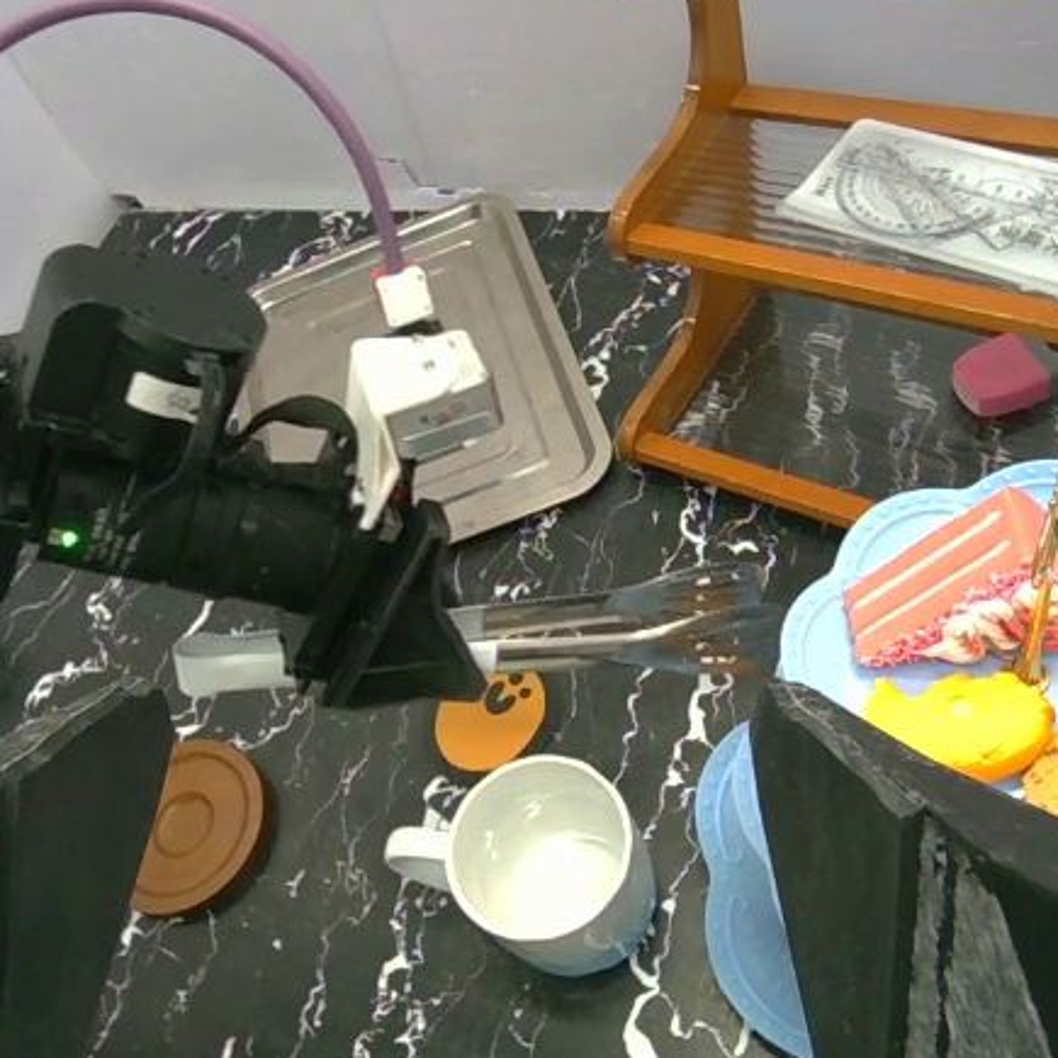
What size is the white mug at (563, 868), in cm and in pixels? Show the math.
Physical size ≈ 10.6 cm
Edge pixels: (466, 800), (647, 926)
Apparent size = √((647 − 466)² + (926 − 800)²) = 221 px
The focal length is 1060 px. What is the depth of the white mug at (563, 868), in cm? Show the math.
Distance = focal length × physical size / apparent size = 1060 × 10.6 / 221 = 50.8 cm
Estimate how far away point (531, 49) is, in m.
0.78
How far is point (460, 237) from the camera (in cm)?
87.7
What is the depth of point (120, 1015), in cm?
59.1
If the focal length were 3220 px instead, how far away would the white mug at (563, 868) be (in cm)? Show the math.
Distance = focal length × physical size / apparent size = 3220 × 10.6 / 221 = 154.4 cm
